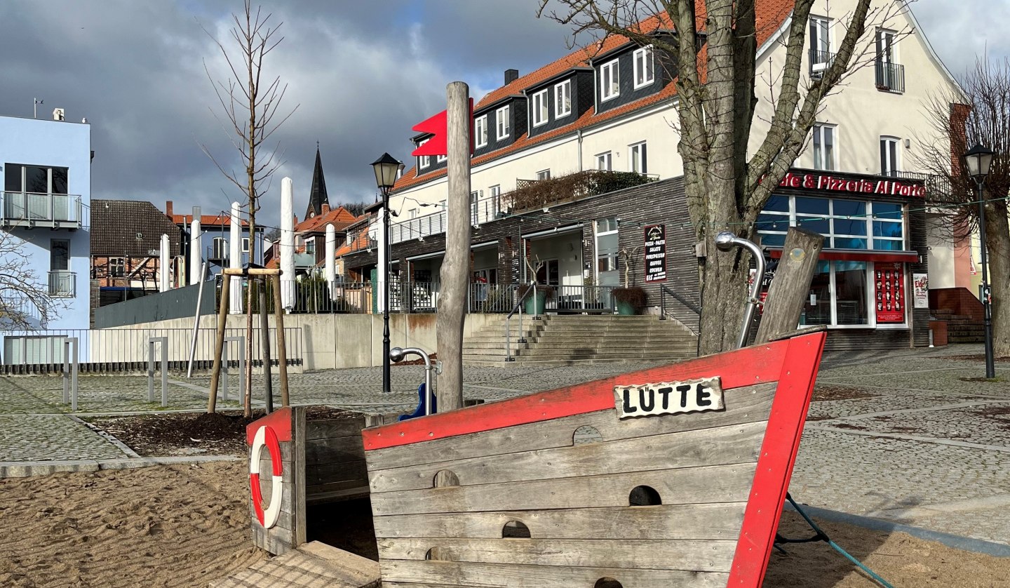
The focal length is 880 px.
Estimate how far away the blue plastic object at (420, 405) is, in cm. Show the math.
Endpoints: (425, 383), (400, 421)
Physical size ≈ 27.0 cm
Size in the image = √((425 − 400)² + (421 − 383)²) = 45 px
Distance from the camera = focal length × physical size ÷ size in the image = 880 × 27.0 ÷ 45 = 528.0 cm
